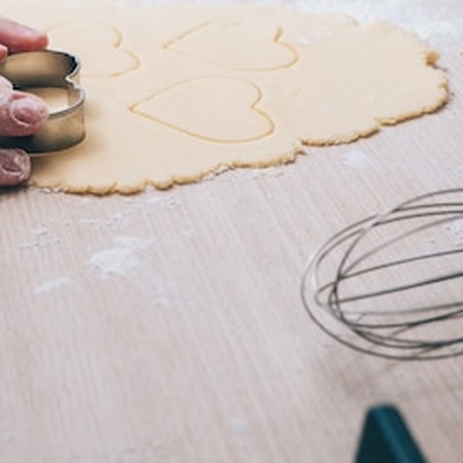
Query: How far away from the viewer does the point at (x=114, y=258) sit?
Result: Estimated at 72.5 cm.
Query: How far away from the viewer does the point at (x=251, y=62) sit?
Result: Estimated at 83.8 cm.
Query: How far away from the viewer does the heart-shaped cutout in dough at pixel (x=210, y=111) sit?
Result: Estimated at 80.3 cm.
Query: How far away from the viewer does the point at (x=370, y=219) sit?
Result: Estimated at 73.9 cm.
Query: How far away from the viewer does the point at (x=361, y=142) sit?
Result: Estimated at 78.6 cm.
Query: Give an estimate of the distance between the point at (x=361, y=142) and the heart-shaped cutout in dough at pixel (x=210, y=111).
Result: Roughly 6.9 cm.
